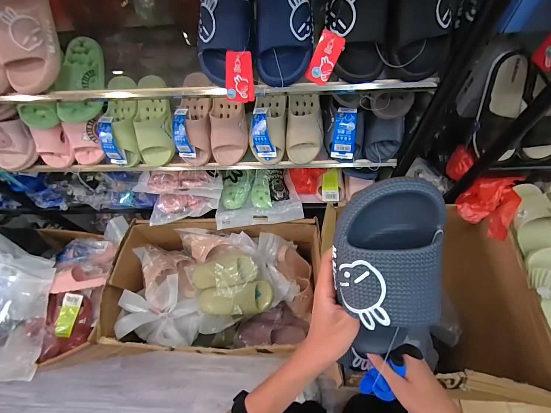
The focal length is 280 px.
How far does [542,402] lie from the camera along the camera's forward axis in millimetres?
583

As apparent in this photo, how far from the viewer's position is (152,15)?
0.810 m

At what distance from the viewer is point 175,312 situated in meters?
0.990

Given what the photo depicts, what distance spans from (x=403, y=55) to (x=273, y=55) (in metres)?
0.251

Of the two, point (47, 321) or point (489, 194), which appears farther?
point (47, 321)

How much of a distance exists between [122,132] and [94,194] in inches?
14.26

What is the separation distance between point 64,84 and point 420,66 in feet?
2.852

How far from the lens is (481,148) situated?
75.2cm

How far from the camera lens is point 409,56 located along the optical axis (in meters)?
0.545

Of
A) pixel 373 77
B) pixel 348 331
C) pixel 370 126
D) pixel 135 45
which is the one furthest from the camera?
pixel 135 45

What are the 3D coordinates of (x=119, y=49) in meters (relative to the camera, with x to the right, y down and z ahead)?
(-0.529, -0.533, 0.948)

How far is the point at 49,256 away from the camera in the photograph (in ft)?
3.484

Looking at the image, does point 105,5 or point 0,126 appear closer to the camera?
point 0,126

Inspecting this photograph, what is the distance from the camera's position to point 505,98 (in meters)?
0.698

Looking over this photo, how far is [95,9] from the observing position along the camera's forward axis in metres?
0.847

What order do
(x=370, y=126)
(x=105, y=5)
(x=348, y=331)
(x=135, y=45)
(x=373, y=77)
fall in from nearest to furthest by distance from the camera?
(x=348, y=331), (x=373, y=77), (x=370, y=126), (x=105, y=5), (x=135, y=45)

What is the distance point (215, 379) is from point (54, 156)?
126.1cm

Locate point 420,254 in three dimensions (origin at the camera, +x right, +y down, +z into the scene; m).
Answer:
(0.144, 0.048, 0.278)

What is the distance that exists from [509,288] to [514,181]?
0.296m

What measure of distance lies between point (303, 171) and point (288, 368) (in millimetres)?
684

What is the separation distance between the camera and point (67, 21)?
80.7 cm

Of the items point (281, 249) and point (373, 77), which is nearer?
point (373, 77)

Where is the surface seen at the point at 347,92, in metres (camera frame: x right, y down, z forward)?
(0.180, -0.285, 0.699)
